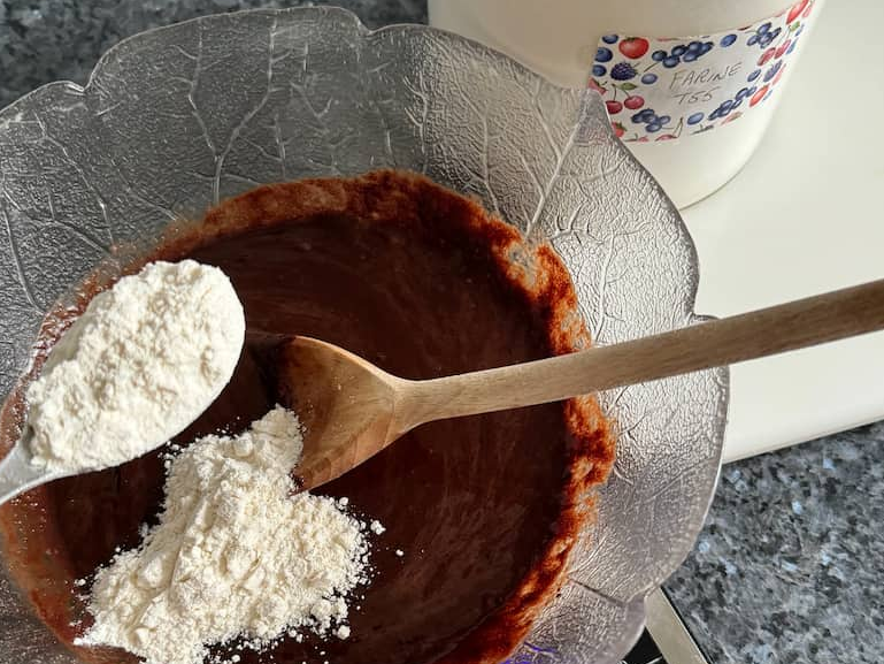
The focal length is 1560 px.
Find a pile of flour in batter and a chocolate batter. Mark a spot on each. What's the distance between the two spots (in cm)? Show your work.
Pile of flour in batter: at (232, 556), depth ~ 45.2 cm
Chocolate batter: at (416, 487), depth ~ 48.6 cm
Difference across the image ~ 5.6 cm
Depth difference = 48.6 - 45.2 = 3.4 cm
Distance = sqrt(difference across the image**2 + depth difference**2) = sqrt(5.6**2 + 3.4**2) = 6.6 cm
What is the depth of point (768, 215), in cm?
53.1
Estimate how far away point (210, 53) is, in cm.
50.6
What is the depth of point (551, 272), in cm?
50.9
